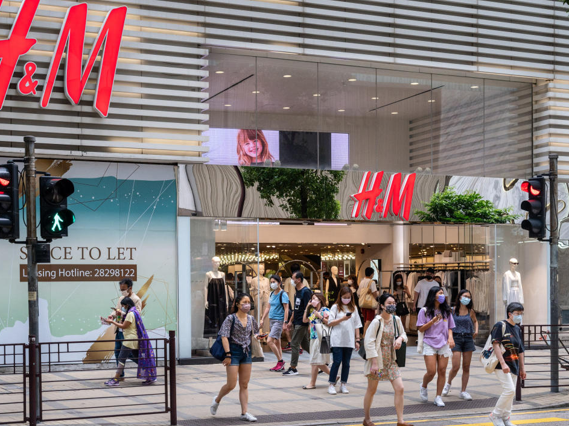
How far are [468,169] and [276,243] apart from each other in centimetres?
493

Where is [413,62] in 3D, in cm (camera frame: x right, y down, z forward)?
(280, -329, 1792)

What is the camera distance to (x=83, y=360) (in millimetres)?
15144

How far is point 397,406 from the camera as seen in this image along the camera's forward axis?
32.5 ft

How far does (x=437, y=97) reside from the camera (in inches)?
765

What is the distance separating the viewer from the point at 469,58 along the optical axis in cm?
1854

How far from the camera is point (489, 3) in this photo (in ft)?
61.7

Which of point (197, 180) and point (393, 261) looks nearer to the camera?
point (197, 180)

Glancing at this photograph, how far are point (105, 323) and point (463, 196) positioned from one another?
890cm

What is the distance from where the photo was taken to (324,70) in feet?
59.2

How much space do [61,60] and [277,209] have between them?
514 cm

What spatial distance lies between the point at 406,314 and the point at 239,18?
805 cm

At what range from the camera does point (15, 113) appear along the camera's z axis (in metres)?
14.7

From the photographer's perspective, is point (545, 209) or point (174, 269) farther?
point (174, 269)

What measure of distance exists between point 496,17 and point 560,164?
383 cm

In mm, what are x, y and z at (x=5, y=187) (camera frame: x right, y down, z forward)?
(-3401, -316, 9950)

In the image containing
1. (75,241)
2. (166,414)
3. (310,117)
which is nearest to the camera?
(166,414)

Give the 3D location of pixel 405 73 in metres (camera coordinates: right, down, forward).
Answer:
(2.77, -3.19, 18.79)

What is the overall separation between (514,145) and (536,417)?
10536 millimetres

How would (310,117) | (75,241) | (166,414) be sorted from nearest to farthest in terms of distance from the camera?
1. (166,414)
2. (75,241)
3. (310,117)

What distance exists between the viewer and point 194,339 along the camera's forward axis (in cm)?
1600

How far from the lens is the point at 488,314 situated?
18.7 meters
